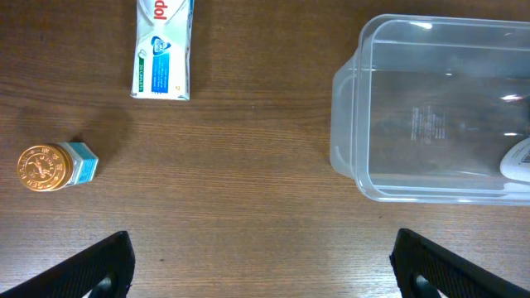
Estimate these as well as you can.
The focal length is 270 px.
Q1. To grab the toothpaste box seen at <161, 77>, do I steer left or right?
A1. Left

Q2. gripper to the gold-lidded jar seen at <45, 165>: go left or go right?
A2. Left

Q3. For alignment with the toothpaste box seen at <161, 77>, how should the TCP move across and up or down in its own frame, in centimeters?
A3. Left by 9.4 centimeters, then up by 2.5 centimeters

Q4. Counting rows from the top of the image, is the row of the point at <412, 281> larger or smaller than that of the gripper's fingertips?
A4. Larger

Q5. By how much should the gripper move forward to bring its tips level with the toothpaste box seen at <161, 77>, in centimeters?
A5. 17.4 centimeters

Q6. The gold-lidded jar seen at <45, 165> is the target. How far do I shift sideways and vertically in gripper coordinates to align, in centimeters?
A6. Left by 17.8 centimeters, then down by 3.4 centimeters

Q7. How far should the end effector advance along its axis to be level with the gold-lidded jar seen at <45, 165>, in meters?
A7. 0.115 meters

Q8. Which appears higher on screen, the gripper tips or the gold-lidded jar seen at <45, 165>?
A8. The gold-lidded jar seen at <45, 165>

